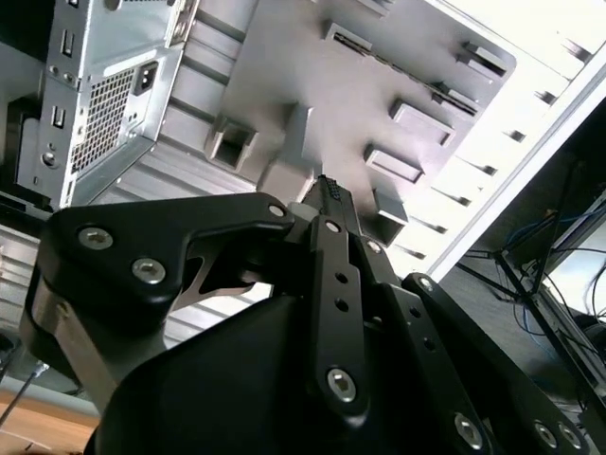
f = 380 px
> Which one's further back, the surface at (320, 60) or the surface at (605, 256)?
the surface at (605, 256)
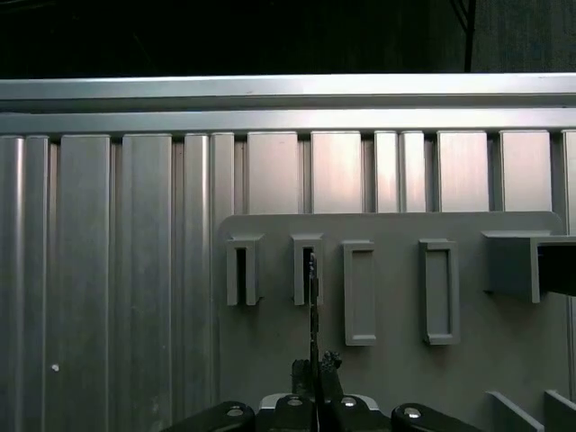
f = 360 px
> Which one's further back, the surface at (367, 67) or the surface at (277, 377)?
the surface at (367, 67)
